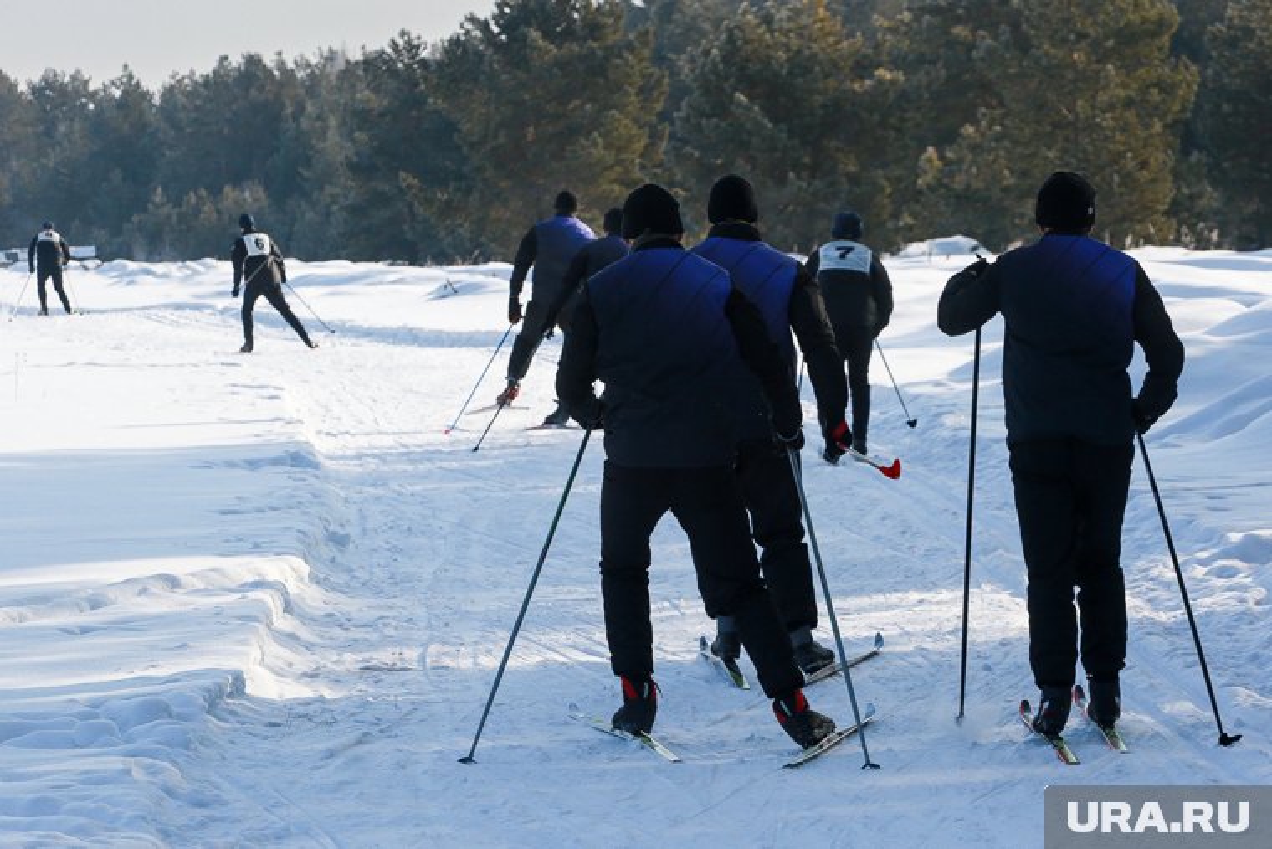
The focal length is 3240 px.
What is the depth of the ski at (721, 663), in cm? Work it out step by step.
Opposite edges: (698, 640), (750, 688)
Actual size ~ 28.3 cm
Size in pixels = sqrt((750 - 698)**2 + (688 - 640)**2) = 71 px
Depth = focal length * actual size / size in pixels = 3240 * 28.3 / 71 = 1291.4 cm
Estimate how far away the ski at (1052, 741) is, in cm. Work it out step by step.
Opposite edges: (1019, 704), (1075, 765)
Actual size ~ 27.8 cm
Size in pixels = sqrt((1075 - 1019)**2 + (765 - 704)**2) = 83 px
Depth = focal length * actual size / size in pixels = 3240 * 27.8 / 83 = 1085.2 cm
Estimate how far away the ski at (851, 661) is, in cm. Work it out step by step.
Opposite edges: (807, 685), (884, 639)
Actual size ~ 36.2 cm
Size in pixels = sqrt((884 - 807)**2 + (685 - 639)**2) = 90 px
Depth = focal length * actual size / size in pixels = 3240 * 36.2 / 90 = 1303.2 cm
